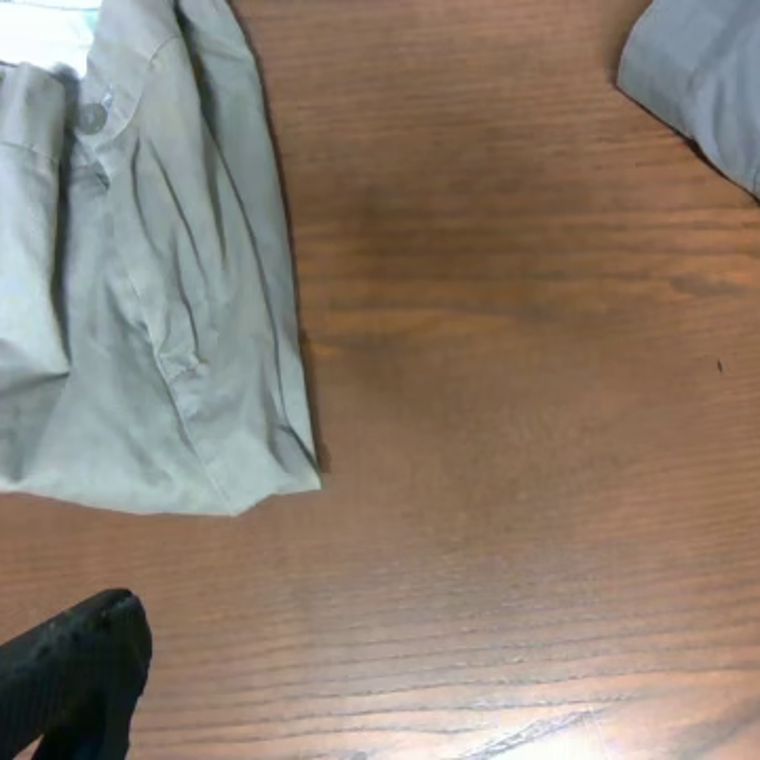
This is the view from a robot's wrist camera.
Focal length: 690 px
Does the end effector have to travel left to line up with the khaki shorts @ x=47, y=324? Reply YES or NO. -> YES
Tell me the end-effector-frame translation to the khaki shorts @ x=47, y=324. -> left: 7.3 inches / down: 1.4 inches / forward: 8.2 inches
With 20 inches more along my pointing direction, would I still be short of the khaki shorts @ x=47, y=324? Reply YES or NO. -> NO
